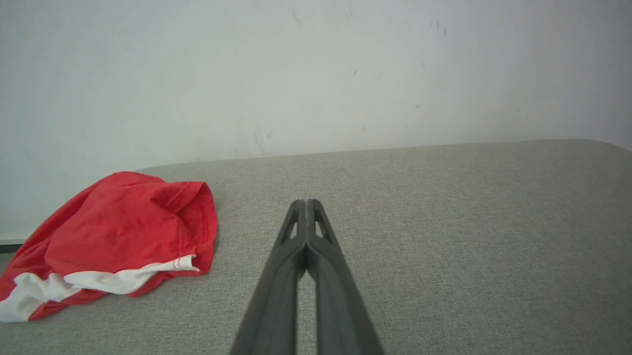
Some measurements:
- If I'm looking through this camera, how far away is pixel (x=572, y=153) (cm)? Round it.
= 43
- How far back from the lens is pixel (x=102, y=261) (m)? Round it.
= 0.25
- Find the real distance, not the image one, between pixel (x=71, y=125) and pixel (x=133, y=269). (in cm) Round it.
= 56
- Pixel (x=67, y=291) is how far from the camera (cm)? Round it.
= 22
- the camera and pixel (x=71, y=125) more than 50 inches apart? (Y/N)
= N
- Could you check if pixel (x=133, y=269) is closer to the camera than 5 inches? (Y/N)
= N
